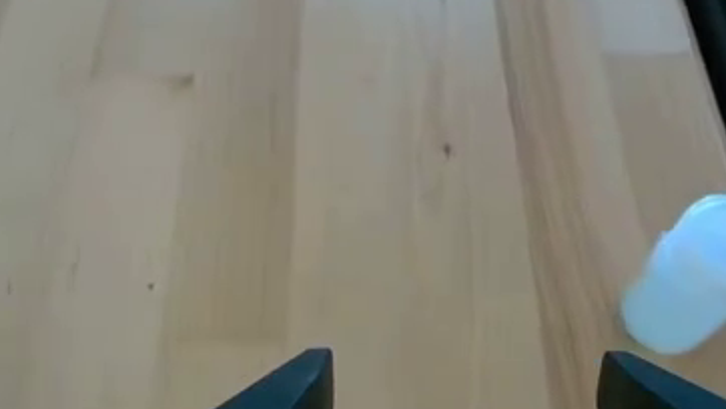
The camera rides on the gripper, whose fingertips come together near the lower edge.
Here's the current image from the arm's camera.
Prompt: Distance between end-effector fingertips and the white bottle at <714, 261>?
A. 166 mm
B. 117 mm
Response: B

